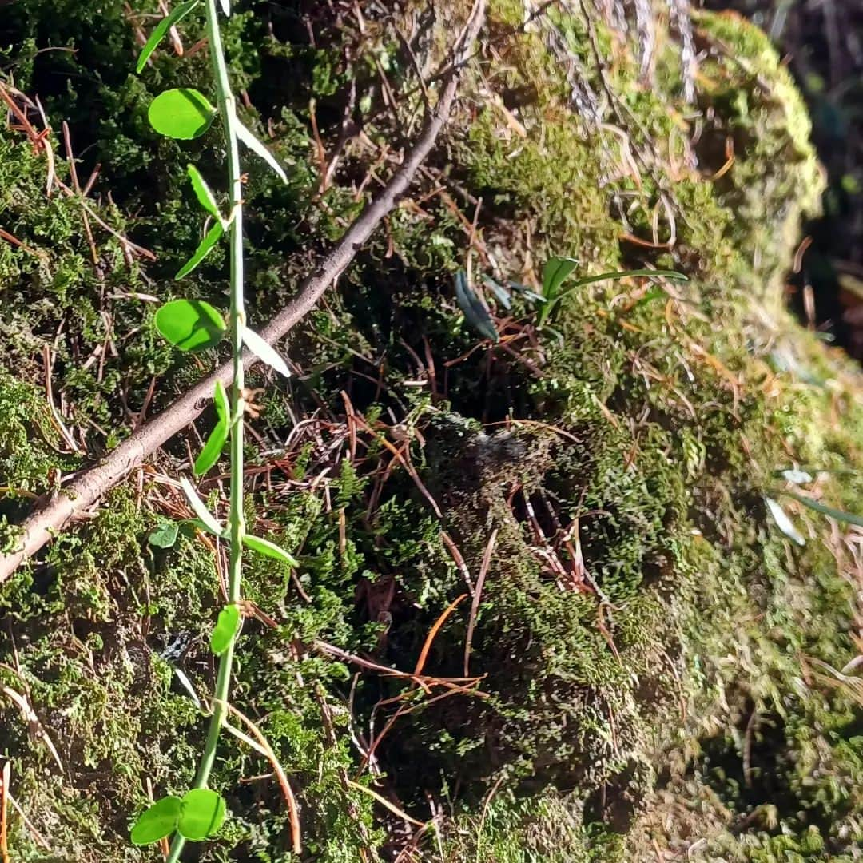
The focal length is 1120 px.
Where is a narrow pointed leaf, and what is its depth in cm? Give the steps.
Pixel: (594, 279)
Opposite edges: (546, 296), (684, 276)
Span in the image = √((684 - 546)² + (296 - 276)²) = 139 px
True span ≈ 3.5 cm
Distance from the camera = focal length × true span / span in the image = 1120 × 3.5 / 139 = 28.2 cm
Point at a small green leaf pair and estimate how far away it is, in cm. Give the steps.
Pixel: (208, 331)
Opposite edges: (157, 312), (290, 370)
Span in the image = √((290 - 157)² + (370 - 312)²) = 145 px
True span ≈ 2.6 cm
Distance from the camera = focal length × true span / span in the image = 1120 × 2.6 / 145 = 20.1 cm
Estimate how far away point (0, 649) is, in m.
0.236
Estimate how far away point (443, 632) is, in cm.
25.8
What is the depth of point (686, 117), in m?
0.350
